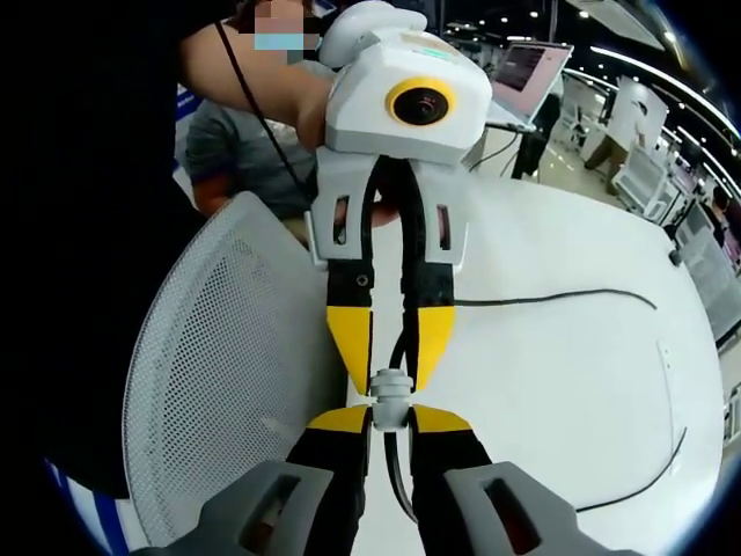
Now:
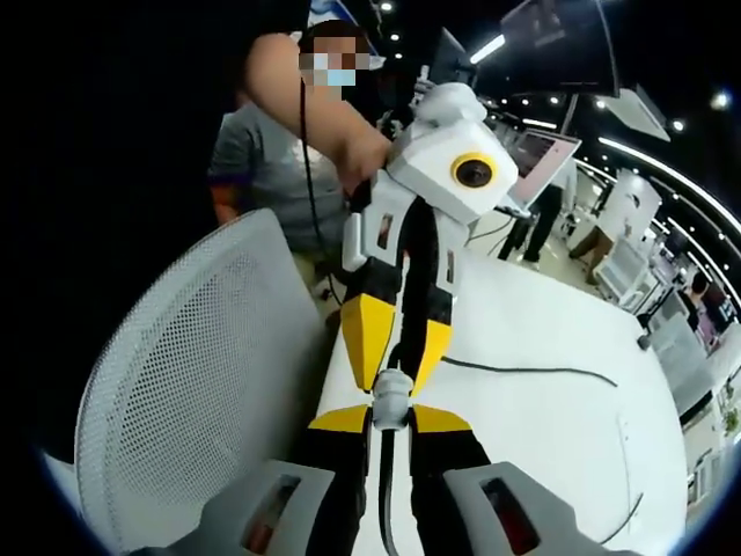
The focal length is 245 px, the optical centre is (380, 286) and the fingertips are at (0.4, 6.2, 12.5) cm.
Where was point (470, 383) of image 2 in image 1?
[502, 323]
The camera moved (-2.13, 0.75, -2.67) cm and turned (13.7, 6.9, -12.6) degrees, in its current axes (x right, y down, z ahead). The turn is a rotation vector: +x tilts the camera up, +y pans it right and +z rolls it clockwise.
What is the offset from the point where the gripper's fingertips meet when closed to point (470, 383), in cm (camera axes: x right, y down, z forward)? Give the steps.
In image 1: (502, 323)
Lens distortion: too large to triangulate
Depth by eye ≈ 30.4 cm
Right of the camera ≈ 12.4 cm
Down from the camera ≈ 13.4 cm
Offset = (right, down, depth) - fingertips = (12.4, 13.4, 30.4) - (0.4, 6.2, 12.5) = (12.0, 7.2, 17.9) cm
Would the fingertips close on that exact spot? no
